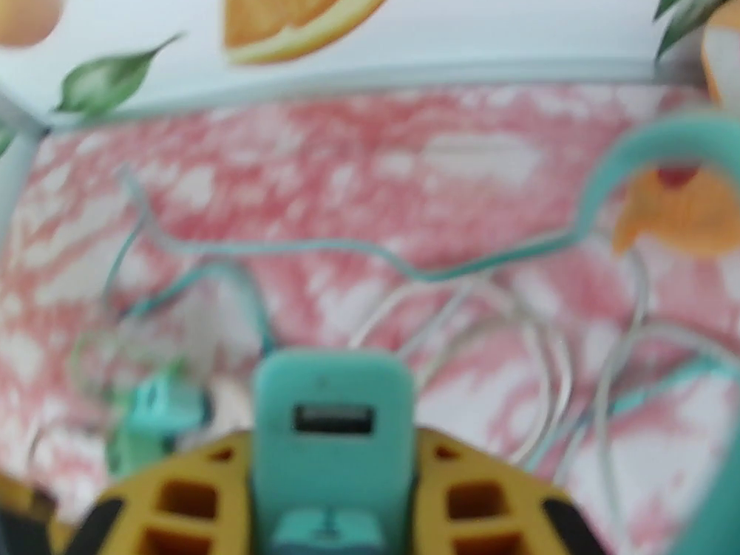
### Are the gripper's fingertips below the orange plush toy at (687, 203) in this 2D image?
yes

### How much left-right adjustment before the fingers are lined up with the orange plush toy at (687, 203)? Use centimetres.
19.3 cm to the right

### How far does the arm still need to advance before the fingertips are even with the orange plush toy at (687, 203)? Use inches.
5.6 in

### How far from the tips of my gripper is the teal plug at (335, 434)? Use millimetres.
25 mm

